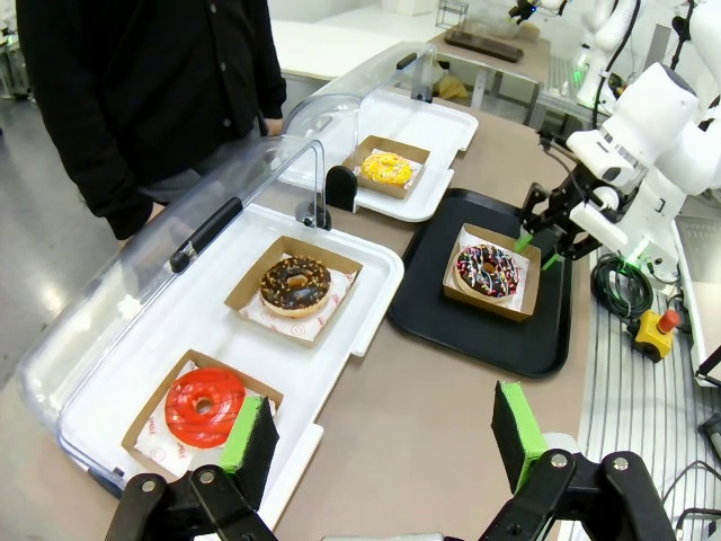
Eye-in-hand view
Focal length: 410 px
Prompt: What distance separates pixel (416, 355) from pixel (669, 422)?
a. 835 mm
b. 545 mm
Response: b. 545 mm

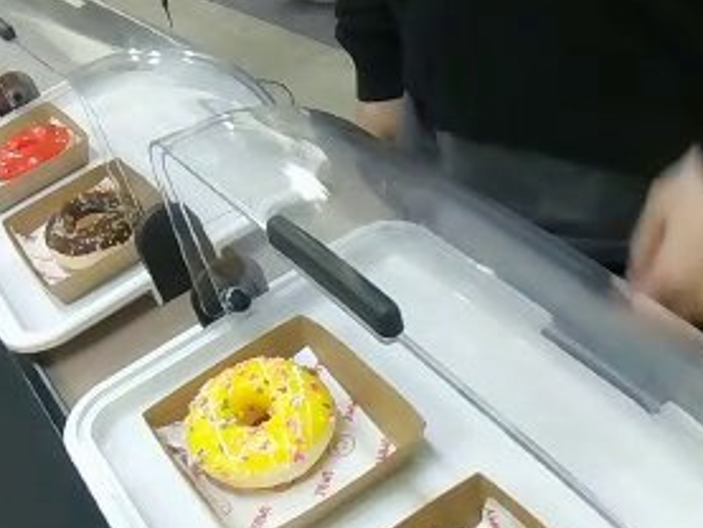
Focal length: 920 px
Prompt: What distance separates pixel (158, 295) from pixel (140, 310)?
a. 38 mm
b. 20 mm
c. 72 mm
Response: b. 20 mm

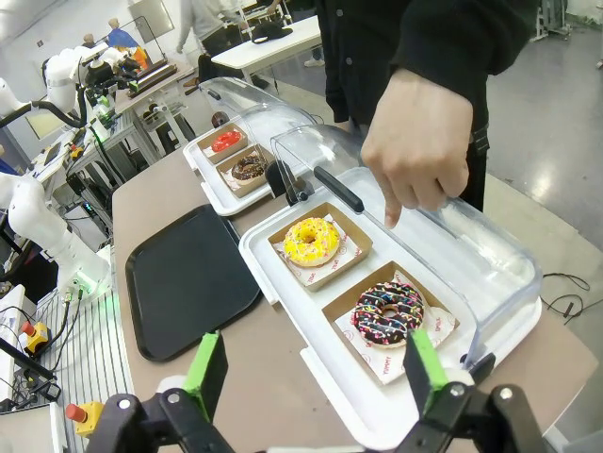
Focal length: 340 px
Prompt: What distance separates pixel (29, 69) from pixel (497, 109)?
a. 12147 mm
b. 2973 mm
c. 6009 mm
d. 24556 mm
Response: c. 6009 mm

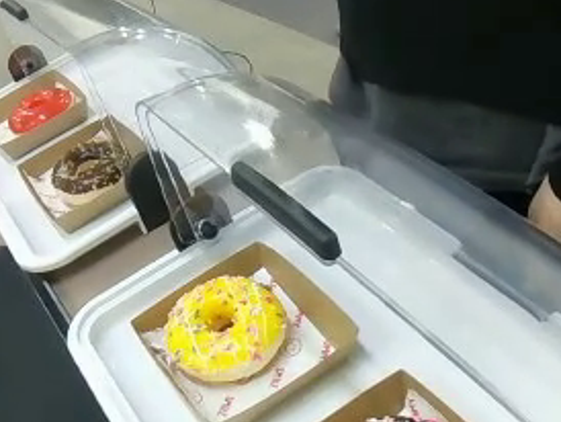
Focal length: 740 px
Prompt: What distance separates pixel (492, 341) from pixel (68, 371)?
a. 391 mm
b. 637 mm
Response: a. 391 mm

